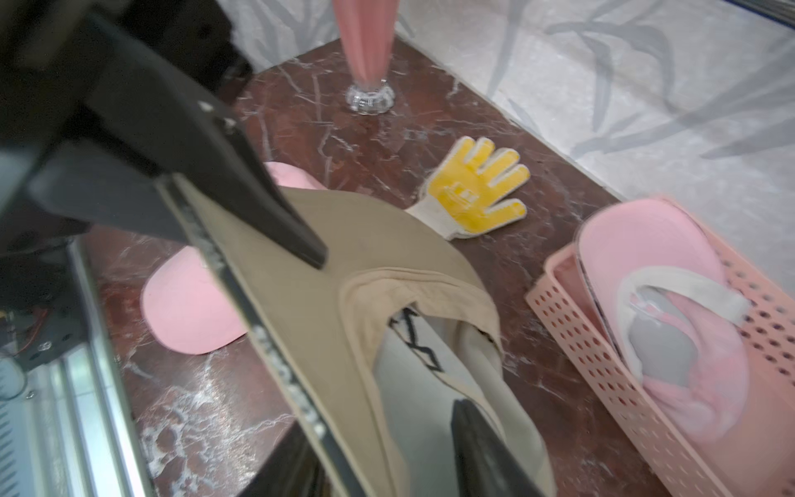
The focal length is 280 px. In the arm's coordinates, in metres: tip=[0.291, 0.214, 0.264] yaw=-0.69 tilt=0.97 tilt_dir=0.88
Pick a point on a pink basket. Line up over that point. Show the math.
Pink basket: at (697, 466)
Spot straight below the gripper: (388, 413)
Gap right in the image ≈ 0.270 m
Gap up in the image ≈ -0.036 m
Image right, in the arm's axes = (cos(yaw), sin(yaw)) = (cos(-0.69), sin(-0.69)) = (0.771, -0.637)
Image up, in the arm's axes = (-sin(yaw), cos(yaw)) = (0.637, 0.771)
Move = gap right · image right + gap up · image up = 0.270 · (0.771, -0.637) + (-0.036) · (0.637, 0.771) = (0.185, -0.200) m
Goal = tip + move = (0.291, 0.214) + (0.185, -0.200) = (0.476, 0.014) m
Distance to move = √(0.185² + (-0.200)²) = 0.272 m
Lined up to begin with (within 0.02 m)? 0.272 ≥ 0.02, so no
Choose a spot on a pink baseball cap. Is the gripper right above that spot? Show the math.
Pink baseball cap: at (191, 316)
Spot straight below the gripper: (388, 413)
Gap right in the image ≈ -0.244 m
Gap up in the image ≈ 0.096 m
Image right, in the arm's axes = (cos(yaw), sin(yaw)) = (cos(-0.69), sin(-0.69)) = (0.771, -0.637)
Image up, in the arm's axes = (-sin(yaw), cos(yaw)) = (0.637, 0.771)
Move = gap right · image right + gap up · image up = -0.244 · (0.771, -0.637) + 0.096 · (0.637, 0.771) = (-0.127, 0.229) m
Goal = tip + move = (0.291, 0.214) + (-0.127, 0.229) = (0.164, 0.443) m
Distance to move = √((-0.127)² + 0.229²) = 0.262 m
Lined up (within 0.02 m)? 0.262 ≥ 0.02, so no
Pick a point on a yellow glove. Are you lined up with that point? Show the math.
Yellow glove: at (476, 174)
Spot straight below the gripper: (388, 413)
Gap right in the image ≈ 0.140 m
Gap up in the image ≈ 0.319 m
Image right, in the arm's axes = (cos(yaw), sin(yaw)) = (cos(-0.69), sin(-0.69)) = (0.771, -0.637)
Image up, in the arm's axes = (-sin(yaw), cos(yaw)) = (0.637, 0.771)
Move = gap right · image right + gap up · image up = 0.140 · (0.771, -0.637) + 0.319 · (0.637, 0.771) = (0.311, 0.157) m
Goal = tip + move = (0.291, 0.214) + (0.311, 0.157) = (0.602, 0.371) m
Distance to move = √(0.311² + 0.157²) = 0.348 m
Lined up (within 0.02 m)? 0.348 ≥ 0.02, so no
